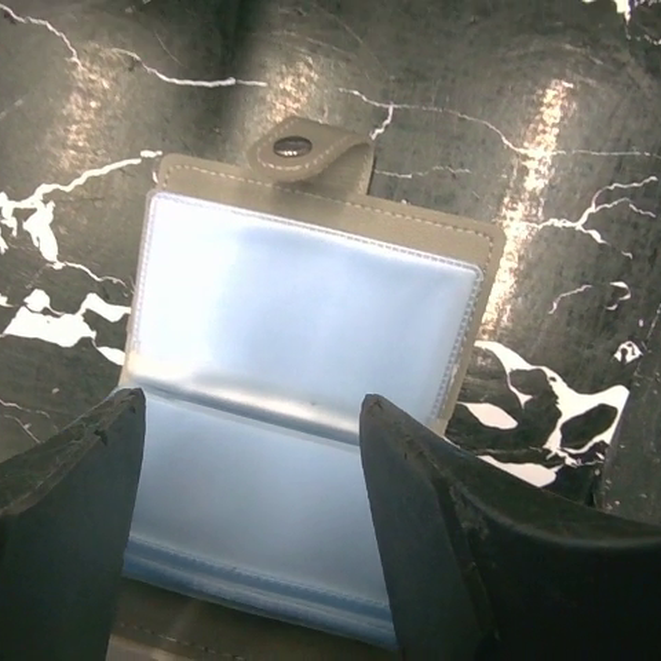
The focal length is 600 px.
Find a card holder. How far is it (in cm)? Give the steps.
Pixel: (314, 285)
Opposite edges: (220, 601), (350, 133)
Apparent size = √((350 − 220)² + (601 − 133)²) = 486 px
Physical size ≈ 13.5 cm
Depth = focal length × physical size ÷ apparent size = 600 × 13.5 ÷ 486 = 16.7 cm
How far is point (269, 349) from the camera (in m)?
0.175
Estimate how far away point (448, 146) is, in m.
0.175
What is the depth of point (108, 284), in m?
0.196
